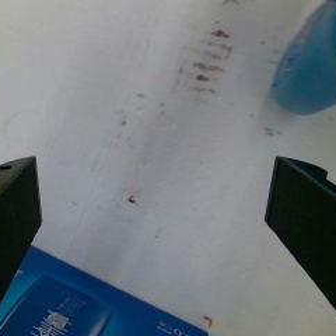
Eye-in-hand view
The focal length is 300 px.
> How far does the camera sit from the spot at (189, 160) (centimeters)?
Roughly 29.7 centimeters.
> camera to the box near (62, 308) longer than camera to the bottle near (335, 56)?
Yep
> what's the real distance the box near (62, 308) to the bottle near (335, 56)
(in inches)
roughly 9.1 inches
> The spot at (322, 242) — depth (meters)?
It's about 0.086 meters away.
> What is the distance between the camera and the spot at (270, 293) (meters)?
0.296 meters.
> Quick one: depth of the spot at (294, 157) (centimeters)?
It's 29.7 centimeters away.
